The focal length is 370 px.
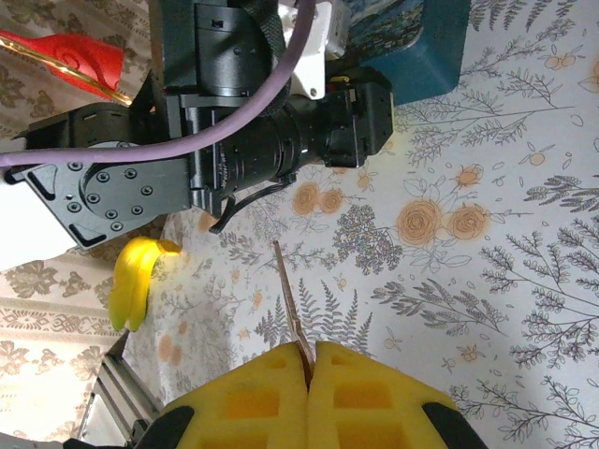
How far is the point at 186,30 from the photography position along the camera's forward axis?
0.609ft

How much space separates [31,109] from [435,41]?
0.629m

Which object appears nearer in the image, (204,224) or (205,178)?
(205,178)

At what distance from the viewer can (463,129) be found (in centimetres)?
30.7

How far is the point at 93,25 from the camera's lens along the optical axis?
0.635 meters

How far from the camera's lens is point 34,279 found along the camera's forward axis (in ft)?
2.023

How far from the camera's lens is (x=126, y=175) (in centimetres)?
19.2

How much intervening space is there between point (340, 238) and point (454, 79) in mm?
177

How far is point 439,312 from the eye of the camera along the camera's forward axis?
0.278 meters

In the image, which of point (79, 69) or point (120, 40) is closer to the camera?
point (79, 69)

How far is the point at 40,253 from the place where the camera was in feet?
0.656

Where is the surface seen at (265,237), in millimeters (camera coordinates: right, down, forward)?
(-46, 16, 454)

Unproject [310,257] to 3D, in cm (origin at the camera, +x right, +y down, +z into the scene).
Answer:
(0.9, 3.6, 39.0)

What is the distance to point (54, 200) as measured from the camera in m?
0.187

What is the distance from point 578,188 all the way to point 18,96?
74.4 cm

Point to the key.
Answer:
[289,301]

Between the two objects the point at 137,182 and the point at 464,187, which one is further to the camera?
the point at 464,187

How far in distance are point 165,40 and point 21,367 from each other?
68.6cm
